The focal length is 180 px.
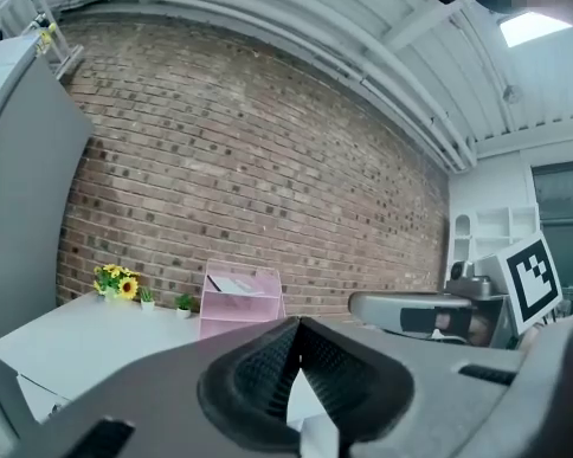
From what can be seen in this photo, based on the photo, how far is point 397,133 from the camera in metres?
1.458

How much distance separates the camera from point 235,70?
0.859m

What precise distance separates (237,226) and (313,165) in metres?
0.583

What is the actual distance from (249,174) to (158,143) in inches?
18.93

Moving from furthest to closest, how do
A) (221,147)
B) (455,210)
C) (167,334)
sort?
1. (455,210)
2. (221,147)
3. (167,334)

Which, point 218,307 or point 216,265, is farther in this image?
point 216,265

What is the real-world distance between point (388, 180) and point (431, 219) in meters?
0.880

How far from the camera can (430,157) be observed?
1758 mm

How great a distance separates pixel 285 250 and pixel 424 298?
862mm

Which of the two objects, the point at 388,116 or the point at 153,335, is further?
the point at 388,116

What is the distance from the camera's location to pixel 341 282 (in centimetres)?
111.2

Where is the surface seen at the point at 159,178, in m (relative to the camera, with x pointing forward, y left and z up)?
(0.724, 0.593, 0.238)

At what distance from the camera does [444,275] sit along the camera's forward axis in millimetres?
1790

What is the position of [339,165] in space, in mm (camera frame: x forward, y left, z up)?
(1130, -350, 431)

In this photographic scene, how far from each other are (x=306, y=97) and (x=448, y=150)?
1720 mm

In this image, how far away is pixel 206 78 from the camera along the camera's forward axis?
0.795 meters

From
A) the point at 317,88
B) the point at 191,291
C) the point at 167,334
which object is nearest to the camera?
the point at 167,334

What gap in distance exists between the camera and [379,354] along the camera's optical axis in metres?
0.057

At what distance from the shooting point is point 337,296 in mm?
1096

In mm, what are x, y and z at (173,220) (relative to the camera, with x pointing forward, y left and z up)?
(751, 520, 39)

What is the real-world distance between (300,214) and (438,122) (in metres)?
1.739

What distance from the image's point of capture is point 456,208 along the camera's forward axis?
1815mm

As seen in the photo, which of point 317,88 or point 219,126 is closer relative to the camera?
point 219,126
